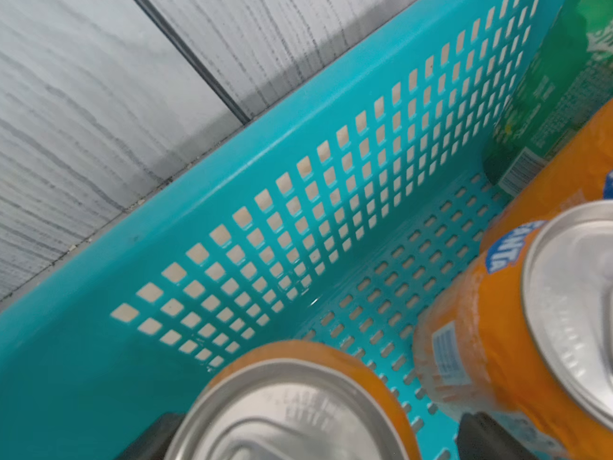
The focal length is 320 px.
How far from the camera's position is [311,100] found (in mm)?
117

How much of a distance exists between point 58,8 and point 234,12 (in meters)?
0.084

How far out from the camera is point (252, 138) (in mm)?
112

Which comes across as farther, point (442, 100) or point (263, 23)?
point (263, 23)

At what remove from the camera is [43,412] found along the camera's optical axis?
9.9cm

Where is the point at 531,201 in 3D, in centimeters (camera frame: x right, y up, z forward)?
(10.3, 1.2, 14.3)

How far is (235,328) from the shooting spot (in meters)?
0.156

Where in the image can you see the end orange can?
(281, 453)

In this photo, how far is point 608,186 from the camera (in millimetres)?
101

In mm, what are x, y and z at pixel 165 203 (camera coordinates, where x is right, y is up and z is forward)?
(-46, 8, 104)

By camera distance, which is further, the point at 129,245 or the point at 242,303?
the point at 242,303

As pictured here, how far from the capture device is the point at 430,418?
15.9cm

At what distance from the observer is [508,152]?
0.605 feet

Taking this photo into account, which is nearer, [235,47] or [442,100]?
[442,100]

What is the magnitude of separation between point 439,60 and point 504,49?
0.056 meters

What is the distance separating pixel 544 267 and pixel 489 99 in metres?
0.142

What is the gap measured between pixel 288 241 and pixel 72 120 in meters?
0.130

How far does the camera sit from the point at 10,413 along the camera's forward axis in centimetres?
9.1
